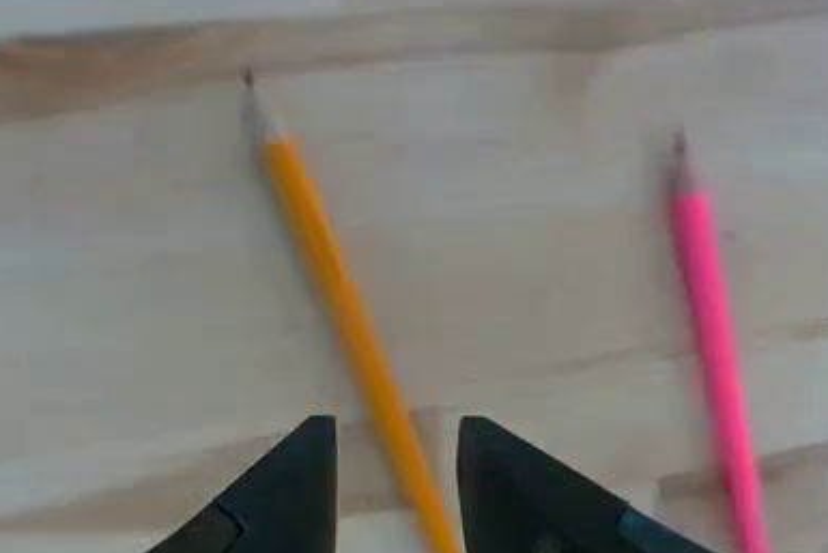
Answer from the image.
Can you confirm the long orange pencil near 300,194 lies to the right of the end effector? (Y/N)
N
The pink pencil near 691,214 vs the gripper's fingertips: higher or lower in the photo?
In the photo, the pink pencil near 691,214 appears higher than the gripper's fingertips.
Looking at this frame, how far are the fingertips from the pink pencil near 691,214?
That's about 4.5 inches.
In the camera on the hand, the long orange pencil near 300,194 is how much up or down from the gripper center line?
Estimate: 1.2 inches up.
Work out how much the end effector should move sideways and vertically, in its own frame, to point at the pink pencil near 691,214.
It's 3.0 inches right and 0.9 inches up in the gripper's frame.
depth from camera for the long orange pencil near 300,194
Roughly 5.9 inches from the viewpoint.
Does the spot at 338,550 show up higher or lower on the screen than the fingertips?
The spot at 338,550 is lower in the shot.
